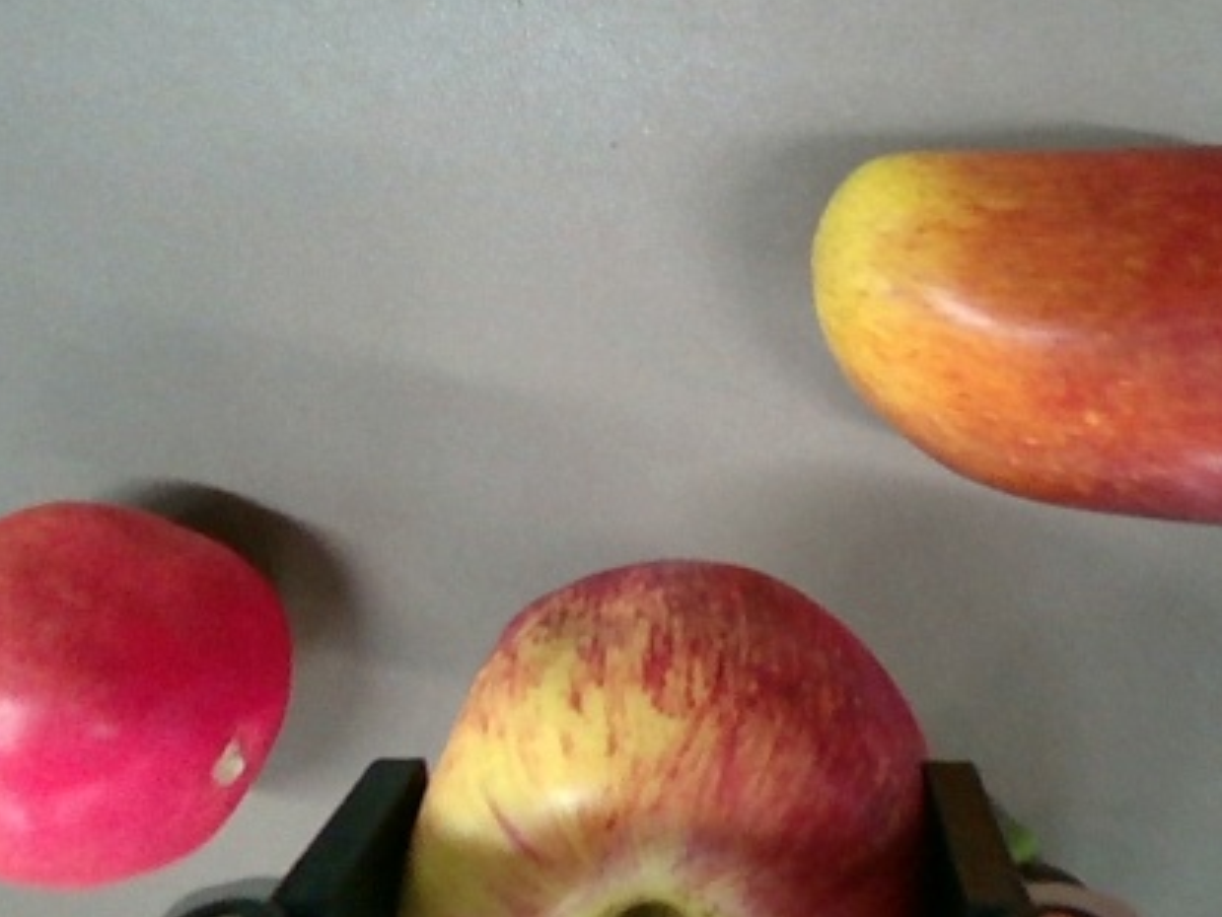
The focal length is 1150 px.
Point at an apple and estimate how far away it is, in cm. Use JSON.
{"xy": [664, 882], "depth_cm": 12.8}
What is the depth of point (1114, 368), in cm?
17.9
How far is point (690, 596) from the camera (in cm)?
14.8
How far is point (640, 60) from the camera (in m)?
0.228
